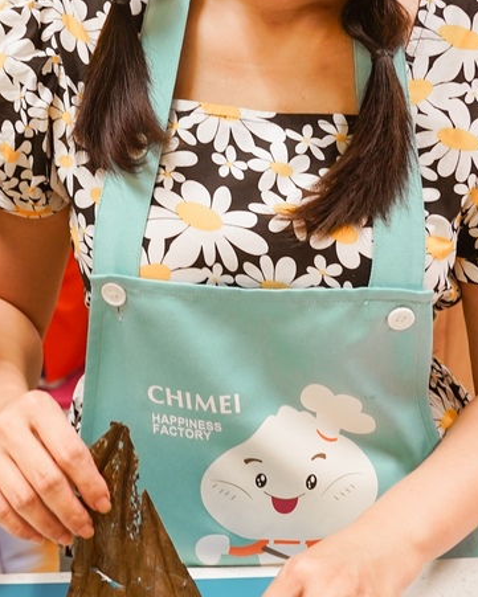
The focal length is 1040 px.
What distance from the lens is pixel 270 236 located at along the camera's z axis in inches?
40.2

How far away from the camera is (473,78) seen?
1061 millimetres

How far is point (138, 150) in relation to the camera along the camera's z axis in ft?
3.38

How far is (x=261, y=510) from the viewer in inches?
43.9

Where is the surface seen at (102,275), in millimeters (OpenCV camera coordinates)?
(-136, -23, 1033)

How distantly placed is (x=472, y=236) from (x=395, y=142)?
6.2 inches

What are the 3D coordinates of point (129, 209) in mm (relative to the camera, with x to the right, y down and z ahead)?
(-110, -89, 1038)

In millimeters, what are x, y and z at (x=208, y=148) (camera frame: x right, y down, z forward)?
(-31, -151, 1045)

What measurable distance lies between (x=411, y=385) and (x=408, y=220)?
175mm

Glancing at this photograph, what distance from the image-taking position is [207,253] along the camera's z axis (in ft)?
3.36

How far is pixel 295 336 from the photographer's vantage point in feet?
3.40

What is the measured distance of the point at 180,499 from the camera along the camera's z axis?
3.65 feet

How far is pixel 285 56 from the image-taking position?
1081 mm

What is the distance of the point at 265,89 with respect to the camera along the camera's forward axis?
1.07m

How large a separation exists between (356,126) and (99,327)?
0.33 m

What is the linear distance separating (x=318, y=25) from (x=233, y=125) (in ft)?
0.48

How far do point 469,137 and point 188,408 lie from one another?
15.5 inches

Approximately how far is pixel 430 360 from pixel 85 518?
1.37ft
